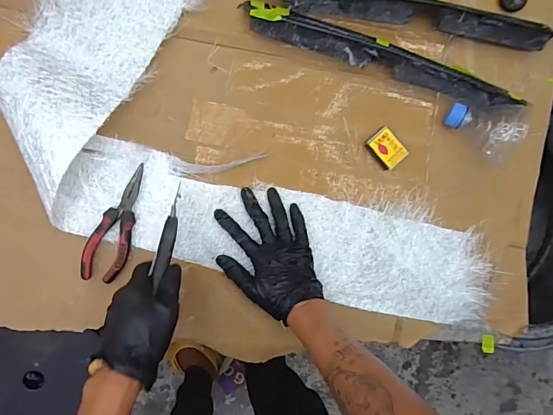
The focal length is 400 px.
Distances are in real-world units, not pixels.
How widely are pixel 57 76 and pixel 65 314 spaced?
0.305m

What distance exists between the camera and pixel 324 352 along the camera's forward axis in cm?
44.6

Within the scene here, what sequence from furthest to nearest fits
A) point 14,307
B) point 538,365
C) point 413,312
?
1. point 538,365
2. point 413,312
3. point 14,307

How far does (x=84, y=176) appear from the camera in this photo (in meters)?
0.502

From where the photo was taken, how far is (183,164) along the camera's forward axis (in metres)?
0.522

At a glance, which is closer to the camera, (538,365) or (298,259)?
(298,259)

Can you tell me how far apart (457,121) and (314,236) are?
24.9cm

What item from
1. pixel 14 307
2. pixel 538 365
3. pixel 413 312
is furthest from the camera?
pixel 538 365

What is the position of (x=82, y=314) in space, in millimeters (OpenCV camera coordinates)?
(-258, 142, 509)

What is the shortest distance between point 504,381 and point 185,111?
4.281ft

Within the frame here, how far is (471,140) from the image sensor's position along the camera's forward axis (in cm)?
59.0

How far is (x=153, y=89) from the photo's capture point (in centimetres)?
51.5

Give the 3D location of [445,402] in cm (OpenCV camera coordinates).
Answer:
(51.3, 59.6, 123.7)

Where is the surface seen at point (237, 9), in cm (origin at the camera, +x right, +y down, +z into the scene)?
(-5.2, -26.0, 52.5)

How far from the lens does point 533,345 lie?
0.982m

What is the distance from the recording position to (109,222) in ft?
1.645

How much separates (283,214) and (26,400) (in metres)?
0.528

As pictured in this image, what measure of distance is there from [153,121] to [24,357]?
1.494ft

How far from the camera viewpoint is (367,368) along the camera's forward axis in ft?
1.312

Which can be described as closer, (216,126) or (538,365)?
(216,126)

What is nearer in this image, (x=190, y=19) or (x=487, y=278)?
(x=190, y=19)

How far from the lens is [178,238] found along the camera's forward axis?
532 mm

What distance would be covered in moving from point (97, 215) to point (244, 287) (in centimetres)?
21.6
